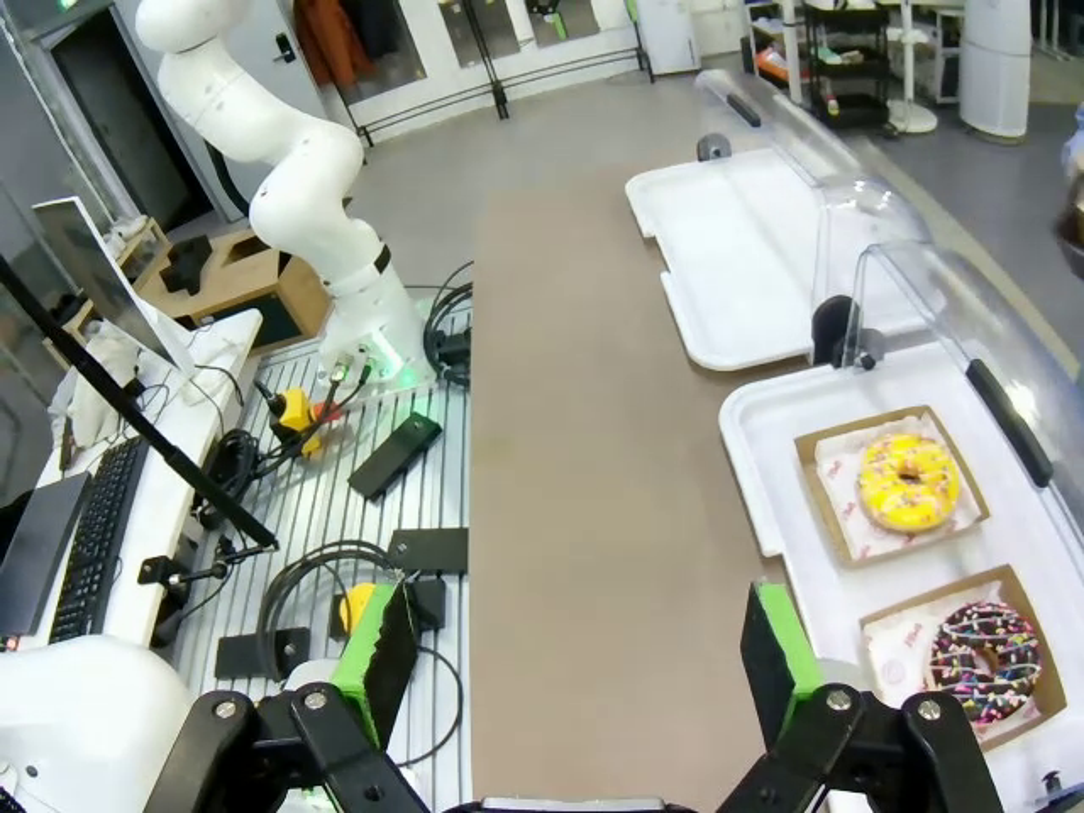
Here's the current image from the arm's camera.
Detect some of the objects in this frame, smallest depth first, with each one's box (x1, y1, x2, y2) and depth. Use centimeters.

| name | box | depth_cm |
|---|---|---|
| clear plastic lid | [842, 242, 1084, 567] | 28.3 |
| chocolate donut with sprinkles | [926, 601, 1042, 725] | 33.2 |
| yellow frosted donut | [859, 434, 960, 534] | 44.5 |
| clear plastic lid | [696, 71, 932, 335] | 47.1 |
| cardboard box | [796, 405, 989, 566] | 50.5 |
| white plastic tray | [720, 344, 1084, 811] | 55.3 |
| white plastic tray | [625, 149, 921, 371] | 76.7 |
| computer monitor | [34, 196, 195, 378] | 76.8 |
| black keyboard | [49, 439, 149, 642] | 77.7 |
| cardboard box | [137, 229, 330, 351] | 249.2 |
| black rolling cart | [805, 3, 889, 129] | 255.5 |
| orange jacket | [295, 0, 374, 86] | 313.3 |

